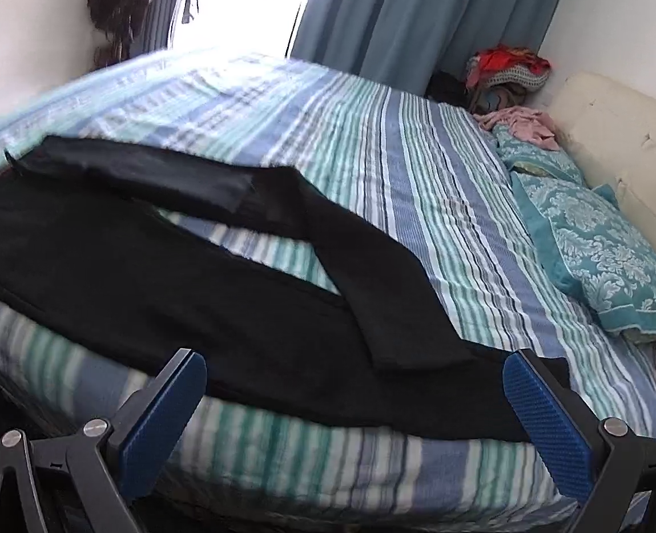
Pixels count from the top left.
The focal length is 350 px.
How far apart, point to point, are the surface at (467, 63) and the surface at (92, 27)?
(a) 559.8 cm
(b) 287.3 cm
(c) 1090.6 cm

(b) 287.3 cm

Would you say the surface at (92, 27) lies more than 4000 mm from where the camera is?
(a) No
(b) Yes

(a) No

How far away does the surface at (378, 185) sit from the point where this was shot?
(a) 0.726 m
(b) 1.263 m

(a) 0.726 m

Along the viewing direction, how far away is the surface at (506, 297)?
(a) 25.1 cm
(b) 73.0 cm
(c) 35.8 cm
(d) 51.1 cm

(d) 51.1 cm

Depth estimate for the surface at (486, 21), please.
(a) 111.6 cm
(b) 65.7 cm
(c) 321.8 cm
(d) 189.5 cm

(d) 189.5 cm

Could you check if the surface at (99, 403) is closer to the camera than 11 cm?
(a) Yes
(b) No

(b) No

